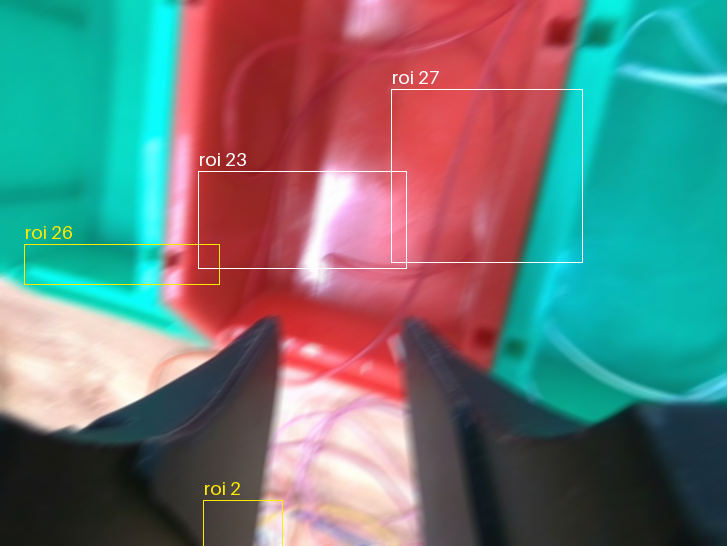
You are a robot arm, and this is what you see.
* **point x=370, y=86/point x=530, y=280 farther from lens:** Point x=370, y=86
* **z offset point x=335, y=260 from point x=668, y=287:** 35 mm
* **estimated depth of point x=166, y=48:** 159 mm
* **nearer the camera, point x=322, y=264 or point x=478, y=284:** Point x=478, y=284
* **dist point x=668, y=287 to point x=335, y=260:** 144 mm
